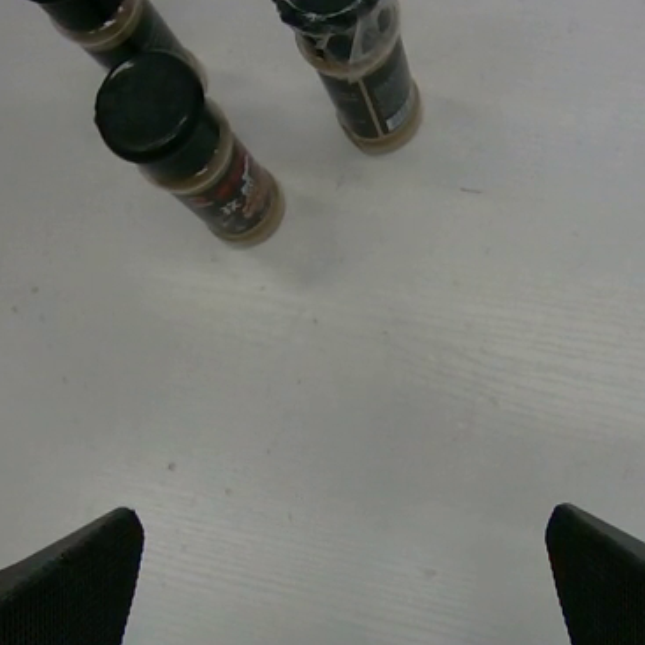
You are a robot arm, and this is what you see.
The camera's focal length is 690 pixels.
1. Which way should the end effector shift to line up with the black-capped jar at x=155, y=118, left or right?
left
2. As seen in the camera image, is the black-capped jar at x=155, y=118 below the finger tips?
no
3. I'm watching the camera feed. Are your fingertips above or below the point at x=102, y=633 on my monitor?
above
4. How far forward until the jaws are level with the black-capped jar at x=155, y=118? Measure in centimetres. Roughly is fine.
15 centimetres
